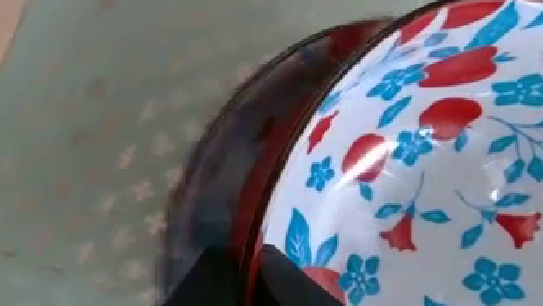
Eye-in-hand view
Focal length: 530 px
Operator: What is the true 3D distance from the floral bowl @ x=480, y=192 to the surface at x=506, y=198 (inches)? If it isn't there, say 'unknown'.
Robot: approx. 0.3 inches
Operator: Is the distance from the camera to the surface at x=12, y=139 smaller than the distance from the camera to the surface at x=229, y=79? Reply YES or NO.
Robot: YES
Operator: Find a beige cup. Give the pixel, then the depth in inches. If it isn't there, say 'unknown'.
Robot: unknown
Operator: Next, the distance between the surface at x=80, y=85 and the surface at x=270, y=262. Answer in inches.
Robot: approx. 3.7 inches
